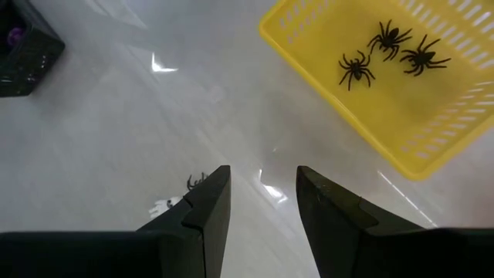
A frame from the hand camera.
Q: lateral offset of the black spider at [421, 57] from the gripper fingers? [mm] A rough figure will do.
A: 129 mm to the right
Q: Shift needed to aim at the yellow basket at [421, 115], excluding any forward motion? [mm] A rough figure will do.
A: 129 mm to the right, 4 mm up
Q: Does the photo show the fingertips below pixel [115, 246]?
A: no
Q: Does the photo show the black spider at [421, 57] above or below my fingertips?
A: above
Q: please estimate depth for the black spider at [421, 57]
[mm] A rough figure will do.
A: 198 mm
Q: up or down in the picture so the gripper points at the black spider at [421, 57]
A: up
